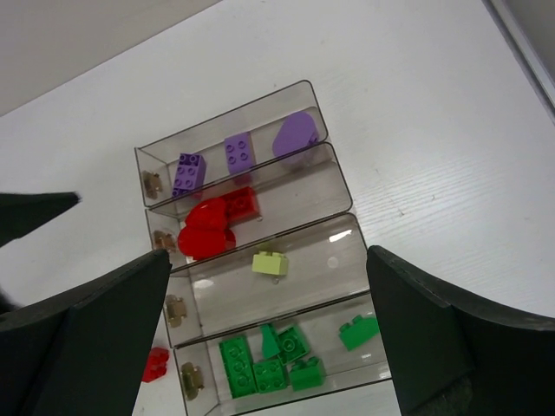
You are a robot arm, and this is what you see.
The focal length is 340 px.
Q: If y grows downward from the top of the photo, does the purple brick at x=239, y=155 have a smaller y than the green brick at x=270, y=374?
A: yes
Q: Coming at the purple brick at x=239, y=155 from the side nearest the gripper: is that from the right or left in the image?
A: right
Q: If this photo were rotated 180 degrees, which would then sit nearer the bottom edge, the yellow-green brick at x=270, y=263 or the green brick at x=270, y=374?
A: the yellow-green brick
